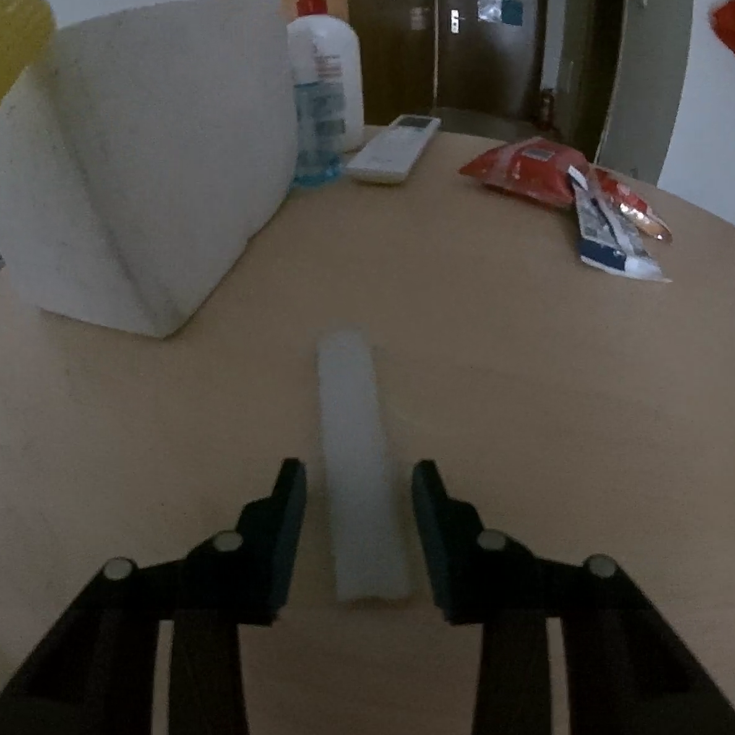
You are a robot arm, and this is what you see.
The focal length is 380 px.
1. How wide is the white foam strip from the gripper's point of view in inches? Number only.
1.0
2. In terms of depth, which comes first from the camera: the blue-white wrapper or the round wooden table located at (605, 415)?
round wooden table
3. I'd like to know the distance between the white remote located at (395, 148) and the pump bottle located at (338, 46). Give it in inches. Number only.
4.4
